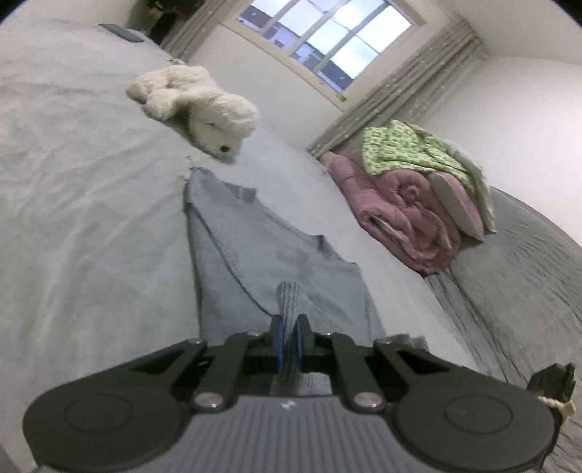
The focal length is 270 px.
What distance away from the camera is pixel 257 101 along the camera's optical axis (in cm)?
199.7

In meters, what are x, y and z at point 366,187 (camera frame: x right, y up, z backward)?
(0.300, 0.262, -0.990)

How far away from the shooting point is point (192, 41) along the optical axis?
5.090 ft

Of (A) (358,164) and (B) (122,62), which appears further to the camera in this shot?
(A) (358,164)

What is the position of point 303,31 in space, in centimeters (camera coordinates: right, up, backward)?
(12.9, 196.4, -178.3)

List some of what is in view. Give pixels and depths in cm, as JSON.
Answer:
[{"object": "rolled pink quilt", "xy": [407, 215], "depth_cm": 93.3}, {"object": "grey-blue knit sweater", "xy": [262, 254], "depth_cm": 30.5}, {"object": "pale bed sheet", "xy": [91, 203], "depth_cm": 17.5}, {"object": "white plush dog", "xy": [204, 108], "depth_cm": 39.2}, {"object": "green patterned cloth", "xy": [411, 149], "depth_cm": 102.6}]

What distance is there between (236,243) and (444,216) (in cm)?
96.6

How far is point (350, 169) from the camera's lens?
113.7 cm

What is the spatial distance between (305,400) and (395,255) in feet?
3.29

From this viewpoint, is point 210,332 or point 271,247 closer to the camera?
point 210,332

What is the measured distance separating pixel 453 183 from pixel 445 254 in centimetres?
31.8

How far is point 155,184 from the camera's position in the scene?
0.26 metres

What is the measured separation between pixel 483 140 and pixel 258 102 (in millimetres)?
1770

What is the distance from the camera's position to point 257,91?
1956 millimetres

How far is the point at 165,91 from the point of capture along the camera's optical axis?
1.221 feet

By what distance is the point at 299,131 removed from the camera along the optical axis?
2.15 meters

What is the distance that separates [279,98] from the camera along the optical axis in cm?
199.9

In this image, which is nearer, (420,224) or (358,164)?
(420,224)
